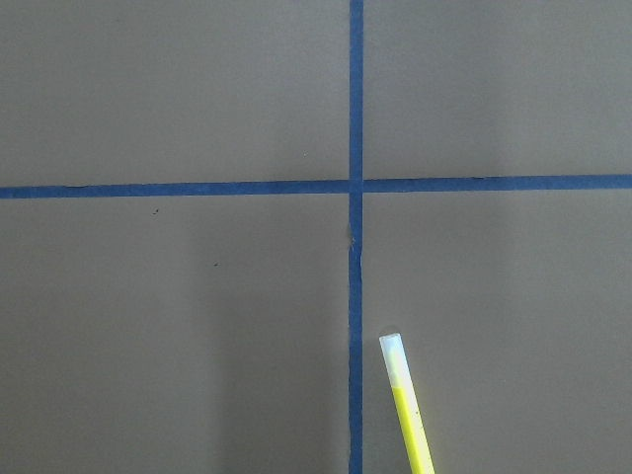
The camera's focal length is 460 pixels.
- Checking: how far is the point at (x=122, y=342) from my camera right now? In centimetres, please. Just the number.
= 36.7
- depth from camera for the point at (x=172, y=188)
In centimetres, please. Just the number.
= 36.4
- So how far away from us is the point at (x=403, y=343) in this picture? In centimetres, please. Just the number.
= 34.0
- How far off is the point at (x=258, y=351) from whoever took this picture? In centimetres, please. Just the number.
= 35.3
- Quick one: depth of the point at (x=427, y=322)? In centimetres, please. Just the number.
= 33.8
- How distant is the point at (x=427, y=322) from the point at (x=258, y=351)? In centimetres, please. Just the number.
= 13.0
